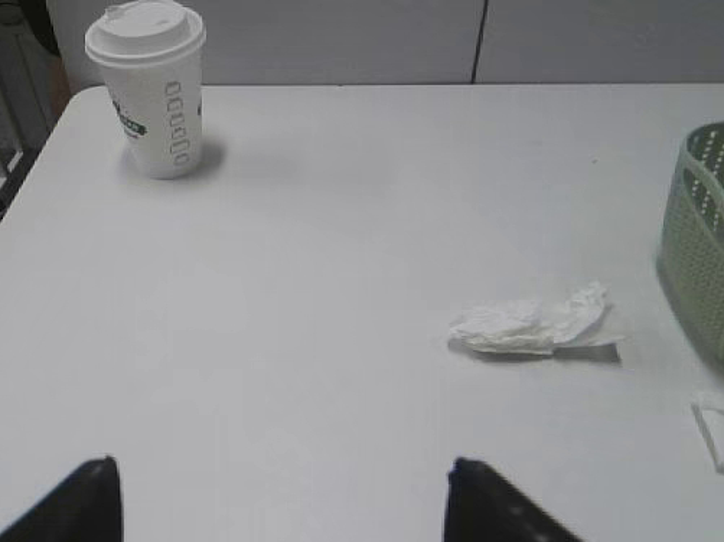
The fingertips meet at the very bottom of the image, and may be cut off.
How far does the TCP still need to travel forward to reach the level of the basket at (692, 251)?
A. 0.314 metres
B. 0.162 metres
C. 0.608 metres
A
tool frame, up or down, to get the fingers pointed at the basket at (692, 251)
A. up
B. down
B
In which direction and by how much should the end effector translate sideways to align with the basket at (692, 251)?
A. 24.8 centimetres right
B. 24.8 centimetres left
A
